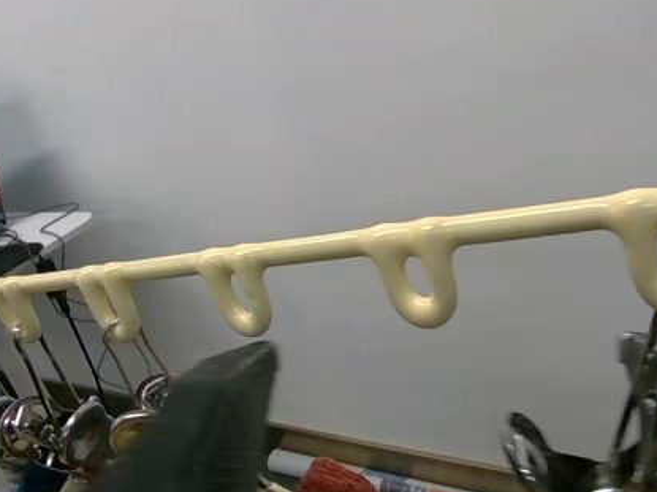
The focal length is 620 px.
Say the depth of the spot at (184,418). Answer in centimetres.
About 7.9 cm
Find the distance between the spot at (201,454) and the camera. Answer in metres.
About 0.074 m
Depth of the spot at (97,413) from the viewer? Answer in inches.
About 6.0 in
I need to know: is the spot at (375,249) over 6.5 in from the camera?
No
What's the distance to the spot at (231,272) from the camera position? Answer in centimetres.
About 11.2 cm
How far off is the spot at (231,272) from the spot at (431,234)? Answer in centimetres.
About 4.0 cm
